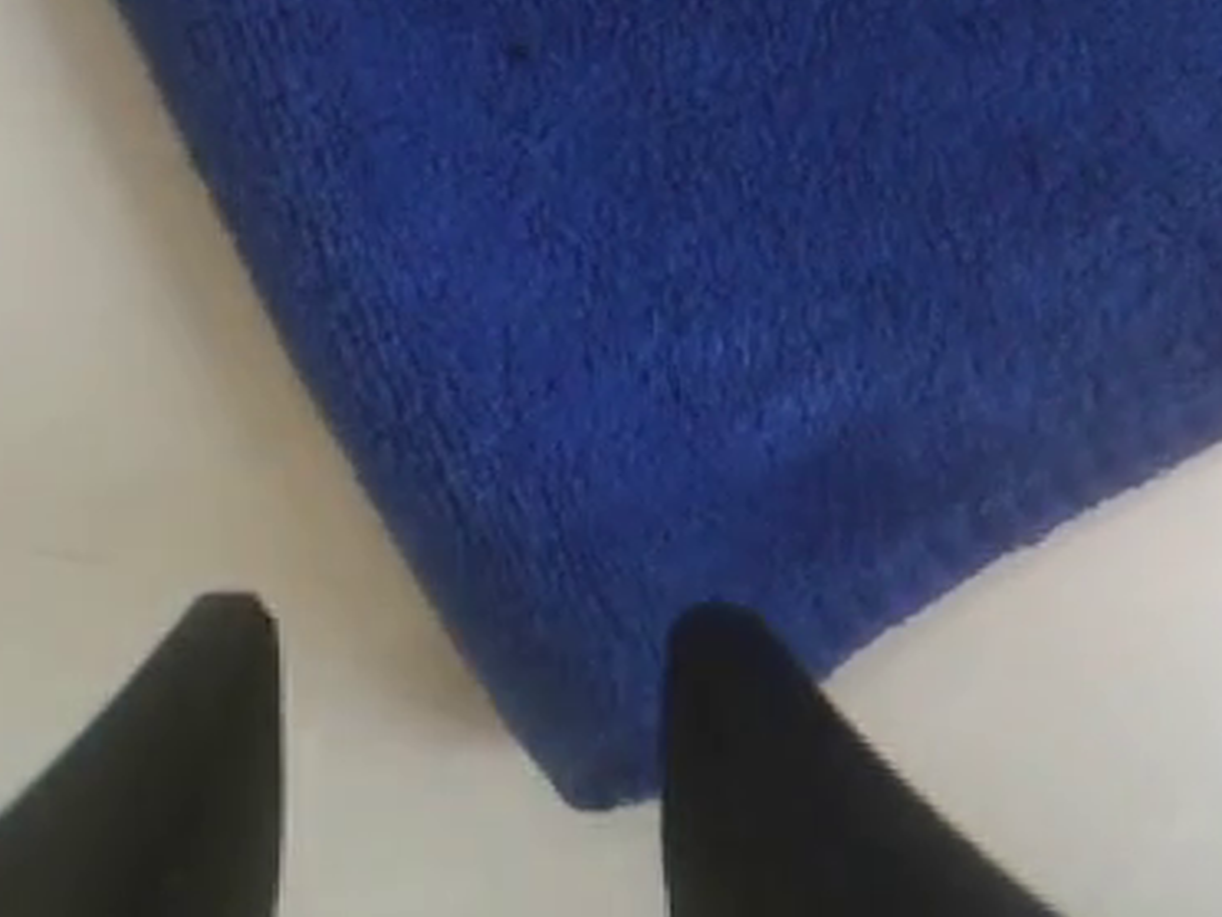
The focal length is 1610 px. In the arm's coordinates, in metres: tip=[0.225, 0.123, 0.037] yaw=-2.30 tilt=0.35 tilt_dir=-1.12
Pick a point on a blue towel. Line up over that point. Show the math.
Blue towel: at (816, 67)
Spot straight below the gripper: (417, 627)
Error right in the image ≈ 0.037 m
Error up in the image ≈ 0.052 m
Image right, in the arm's axes = (cos(yaw), sin(yaw)) = (cos(-2.30), sin(-2.30)) = (-0.666, -0.746)
Image up, in the arm's axes = (-sin(yaw), cos(yaw)) = (0.746, -0.666)
Move = error right * image right + error up * image up = 0.037 * (-0.666, -0.746) + 0.052 * (0.746, -0.666) = (0.014, -0.062) m
Target = tip + move = (0.225, 0.123) + (0.014, -0.062) = (0.239, 0.061) m
Length of the move = sqrt(0.014^2 + (-0.062)^2) = 0.064 m
Lined up before moving (within 0.02 m)? 0.064 >= 0.02, so no
